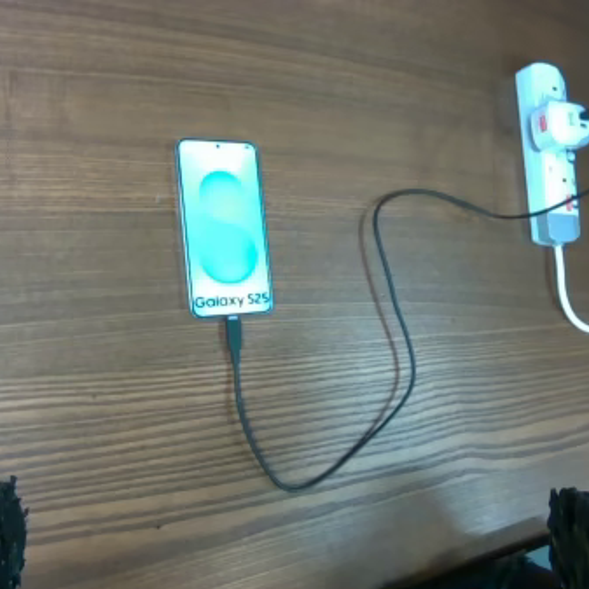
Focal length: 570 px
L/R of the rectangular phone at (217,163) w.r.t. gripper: Left
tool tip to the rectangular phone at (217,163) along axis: 0.404 metres
